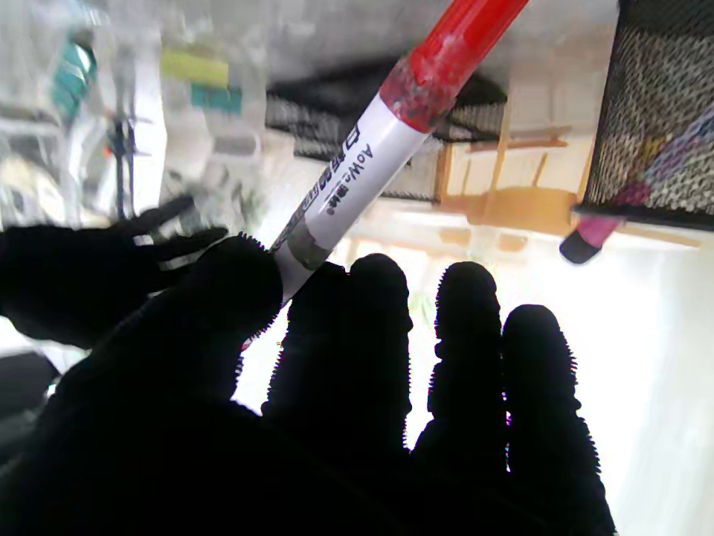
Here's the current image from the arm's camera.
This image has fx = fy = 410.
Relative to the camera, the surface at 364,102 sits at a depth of 362 mm.
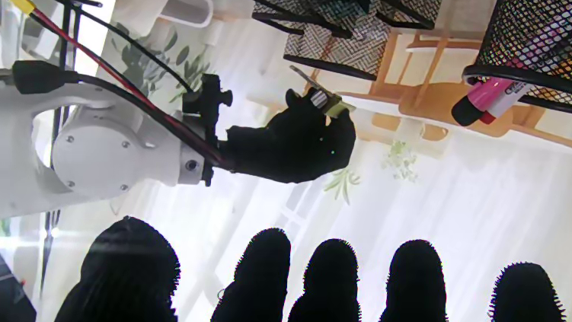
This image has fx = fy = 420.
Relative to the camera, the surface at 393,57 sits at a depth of 677 mm.
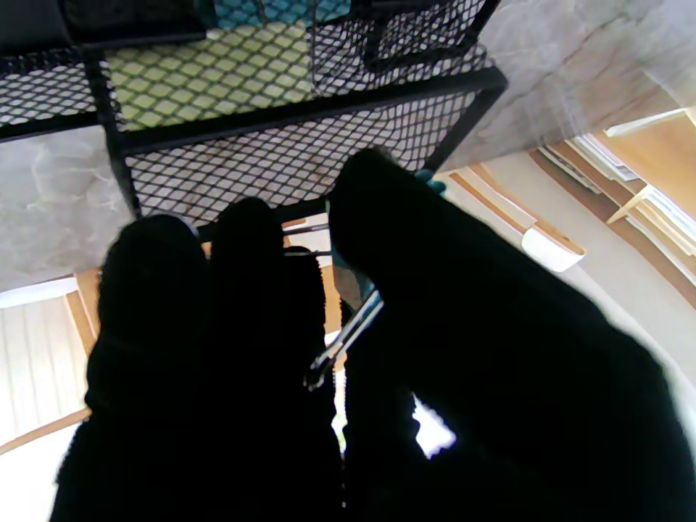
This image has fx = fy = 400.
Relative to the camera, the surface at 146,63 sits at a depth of 83 mm.
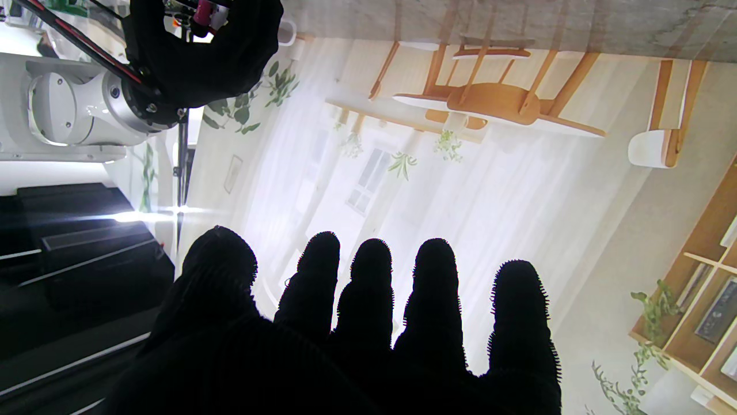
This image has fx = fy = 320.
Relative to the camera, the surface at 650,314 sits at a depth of 371 mm.
